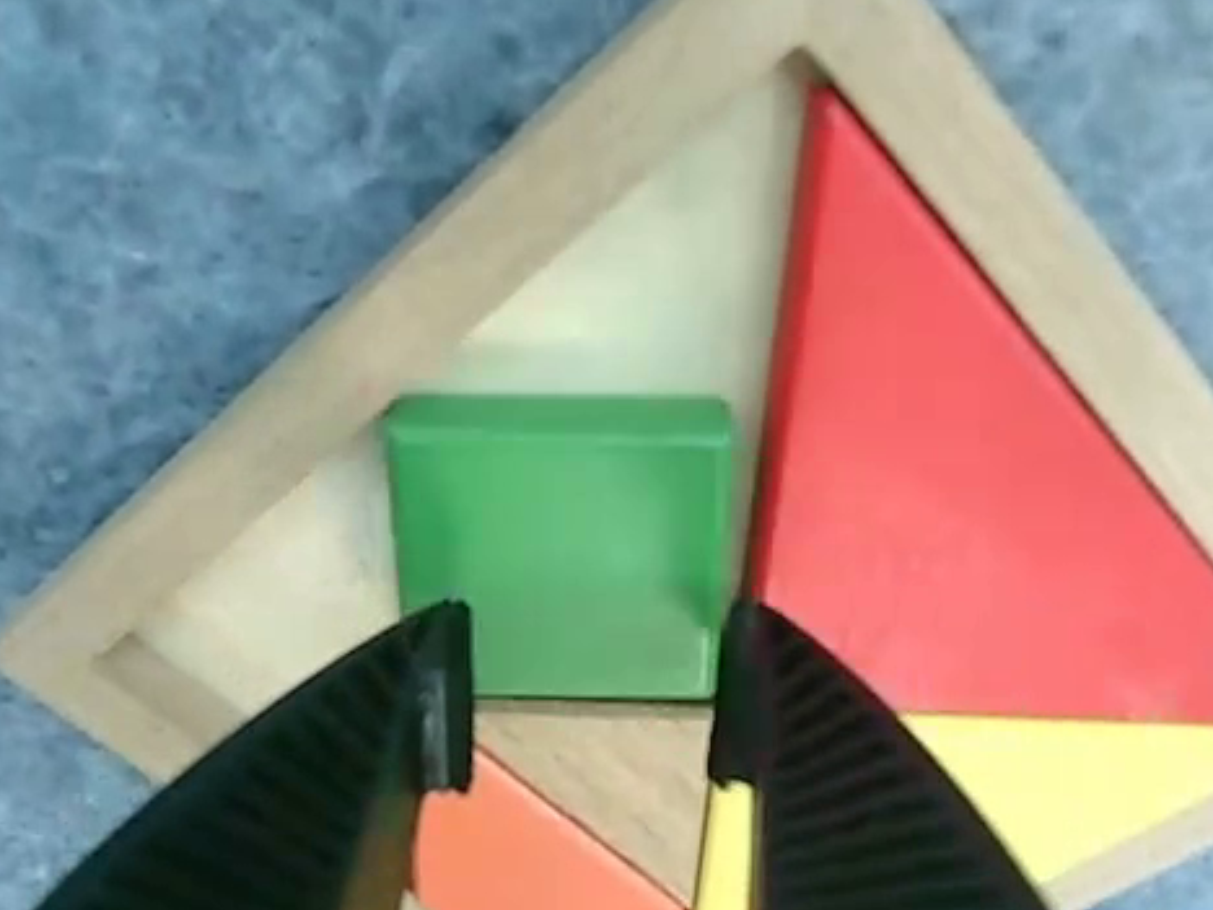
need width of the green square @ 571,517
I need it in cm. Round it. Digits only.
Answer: 4
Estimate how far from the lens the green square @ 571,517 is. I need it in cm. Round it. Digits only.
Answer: 12
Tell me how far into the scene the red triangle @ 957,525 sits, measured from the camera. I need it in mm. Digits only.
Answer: 122
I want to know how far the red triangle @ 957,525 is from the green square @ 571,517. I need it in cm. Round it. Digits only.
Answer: 4
